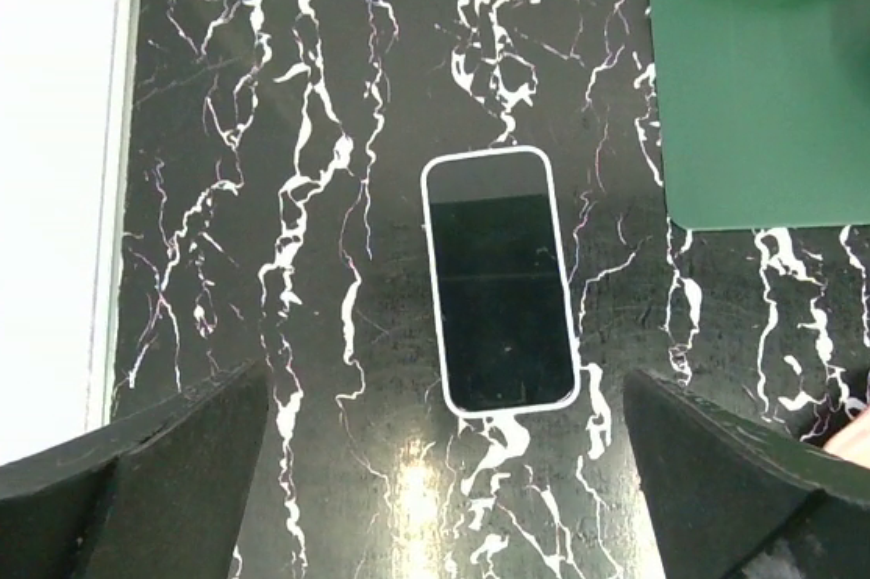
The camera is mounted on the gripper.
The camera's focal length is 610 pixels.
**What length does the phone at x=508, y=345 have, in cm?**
15.5

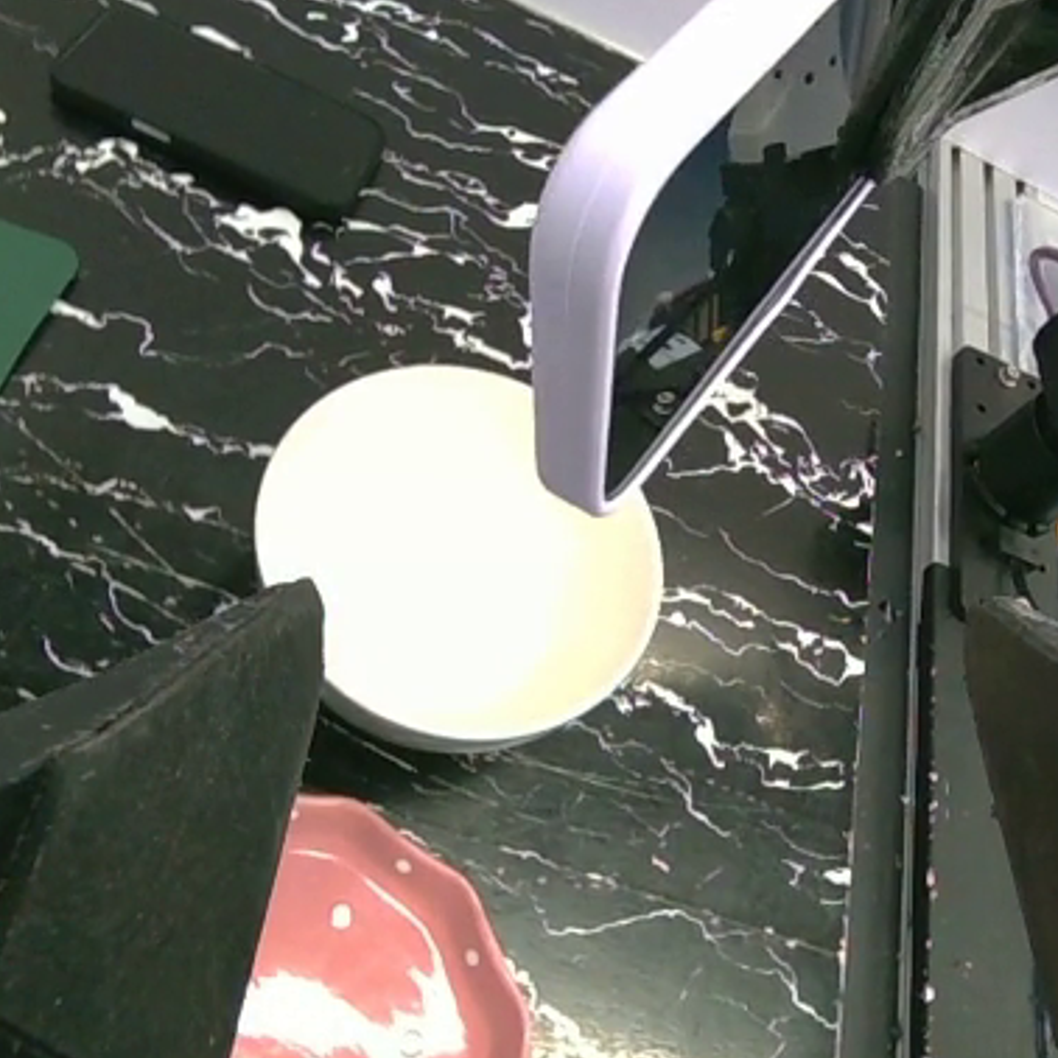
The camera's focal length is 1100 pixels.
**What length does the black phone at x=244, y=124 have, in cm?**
15.4

